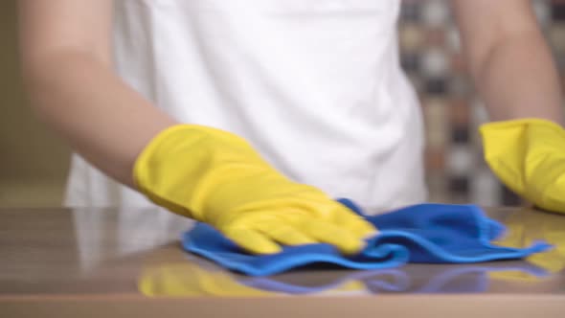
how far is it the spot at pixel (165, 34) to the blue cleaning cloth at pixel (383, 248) Close to 0.78 m.
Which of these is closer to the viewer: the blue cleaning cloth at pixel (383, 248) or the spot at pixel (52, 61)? The blue cleaning cloth at pixel (383, 248), by the look of it.
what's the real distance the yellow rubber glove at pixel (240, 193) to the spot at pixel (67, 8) Around 0.47 m, point to point.
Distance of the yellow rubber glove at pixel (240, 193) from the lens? It's roughly 1.23 m from the lens.
